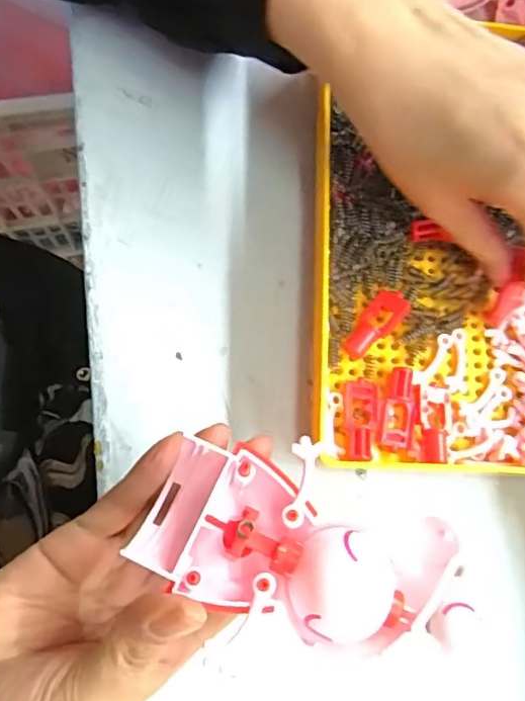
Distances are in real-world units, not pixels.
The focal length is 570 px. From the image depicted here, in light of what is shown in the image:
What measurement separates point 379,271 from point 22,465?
258mm

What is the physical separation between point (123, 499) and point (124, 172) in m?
0.178

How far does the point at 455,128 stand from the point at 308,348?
0.124 meters

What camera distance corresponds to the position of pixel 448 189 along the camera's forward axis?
0.228 m

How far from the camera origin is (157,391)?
274mm

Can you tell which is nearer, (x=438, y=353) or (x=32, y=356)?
(x=438, y=353)

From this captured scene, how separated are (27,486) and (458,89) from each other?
0.328 metres

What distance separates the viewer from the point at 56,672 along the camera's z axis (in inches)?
7.44

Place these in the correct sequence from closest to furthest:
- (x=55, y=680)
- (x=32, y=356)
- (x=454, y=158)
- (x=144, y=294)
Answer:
(x=55, y=680) → (x=454, y=158) → (x=144, y=294) → (x=32, y=356)

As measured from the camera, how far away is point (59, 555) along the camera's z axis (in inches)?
8.59

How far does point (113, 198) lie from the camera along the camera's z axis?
303 mm

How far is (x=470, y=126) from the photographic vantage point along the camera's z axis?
0.205m

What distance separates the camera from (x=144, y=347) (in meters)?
0.281

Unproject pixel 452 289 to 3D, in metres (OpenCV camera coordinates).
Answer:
(0.098, -0.032, 0.288)

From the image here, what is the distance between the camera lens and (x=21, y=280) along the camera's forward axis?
0.497 meters

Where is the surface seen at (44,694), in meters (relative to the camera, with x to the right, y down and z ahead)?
(-0.069, 0.109, 0.184)

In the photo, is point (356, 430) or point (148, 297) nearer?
point (356, 430)

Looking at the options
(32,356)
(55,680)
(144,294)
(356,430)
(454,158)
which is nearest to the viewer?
(55,680)

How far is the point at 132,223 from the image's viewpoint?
0.300 metres

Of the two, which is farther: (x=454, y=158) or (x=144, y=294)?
(x=144, y=294)

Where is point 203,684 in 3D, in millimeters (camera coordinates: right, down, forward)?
(-25, 141, 244)

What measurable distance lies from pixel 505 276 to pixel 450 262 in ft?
0.103

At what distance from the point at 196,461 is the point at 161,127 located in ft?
0.657
